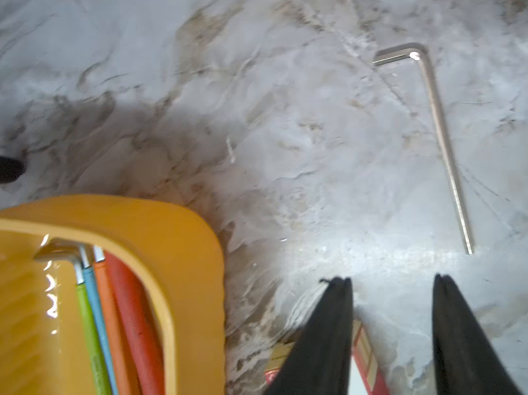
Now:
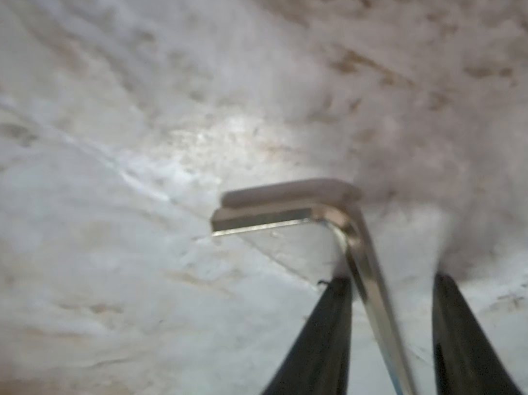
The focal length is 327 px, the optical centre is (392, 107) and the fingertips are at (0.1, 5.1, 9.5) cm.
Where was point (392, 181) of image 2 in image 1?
[440, 42]
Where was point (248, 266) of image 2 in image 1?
[381, 95]
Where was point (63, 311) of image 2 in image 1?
[298, 128]
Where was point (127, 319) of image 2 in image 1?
[322, 135]
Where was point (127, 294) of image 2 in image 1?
[327, 116]
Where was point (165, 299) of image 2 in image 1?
[342, 120]
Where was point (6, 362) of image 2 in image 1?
[260, 169]
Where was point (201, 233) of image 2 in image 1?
[365, 74]
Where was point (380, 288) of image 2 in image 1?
[438, 111]
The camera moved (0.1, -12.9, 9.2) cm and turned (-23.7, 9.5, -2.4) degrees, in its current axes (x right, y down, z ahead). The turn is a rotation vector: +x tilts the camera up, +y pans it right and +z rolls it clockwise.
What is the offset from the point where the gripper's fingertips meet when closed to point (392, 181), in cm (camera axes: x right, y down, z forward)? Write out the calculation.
Same point in image 1: (440, 42)
Lens distortion: small
Without the rotation = (440, 42) rotated by (23.7, -9.5, 2.4) degrees = (395, -118)
Shift in y = -118 - 181 = -299 px
Pixels from centre = -118 - 107 = -225 px
Depth = (focal length * move down - pixels from centre * move ahead) / shift = (327 * (-12.9) - (-225) * 9.2) / (-299) = (-4218.3 - (-2070)) / (-299) = -2148.3 / (-299) = 7.2 cm
Right of the camera = (x - centre x) * depth / focal length = (392 - 392) * 7.2 / 327 = 0.0 cm
Down from the camera = (y - centre y) * depth / focal length = (181 - 107) * 7.2 / 327 = 1.6 cm
Offset = (right, down, depth) - fingertips = (0.0, 1.6, 7.2) - (0.1, 5.1, 9.5) = (-0.1, -3.5, -2.3) cm
Would the fingertips close on that exact spot? no
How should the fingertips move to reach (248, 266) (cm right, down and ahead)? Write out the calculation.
Same point in image 1: (381, 95)
Lens distortion: small
Without the rotation = (381, 95) rotated by (23.7, -9.5, 2.4) degrees = (324, -55)
Shift in y = -55 - 266 = -321 px
Pixels from centre = -55 - 107 = -162 px
Depth = (focal length * move down - pixels from centre * move ahead) / shift = (327 * (-12.9) - (-162) * 9.2) / (-321) = (-4218.3 - (-1490.4)) / (-321) = -2727.9 / (-321) = 8.5 cm
Right of the camera ~ -3.7 cm
Down from the camera ~ 3.9 cm
Offset = (right, down, depth) - fingertips = (-3.7, 3.9, 8.5) - (0.1, 5.1, 9.5) = (-3.8, -1.2, -1.0) cm
Would the fingertips close on that exact spot? maybe
